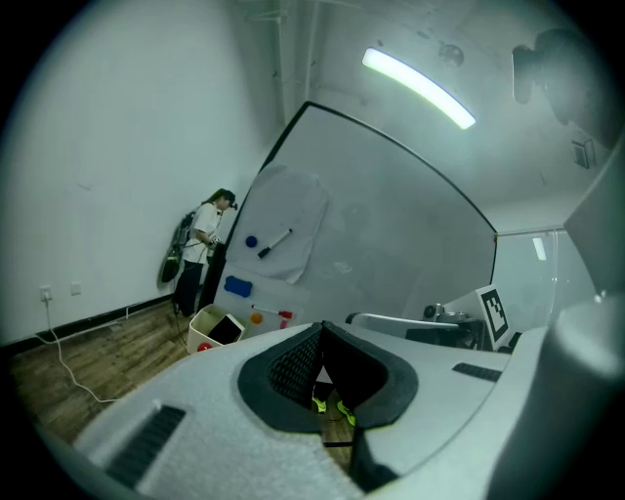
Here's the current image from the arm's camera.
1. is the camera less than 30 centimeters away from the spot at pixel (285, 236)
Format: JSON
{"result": false}
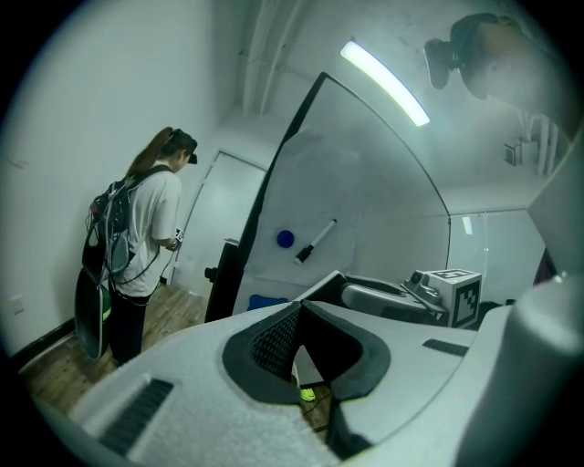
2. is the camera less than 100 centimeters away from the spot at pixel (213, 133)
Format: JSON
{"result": false}
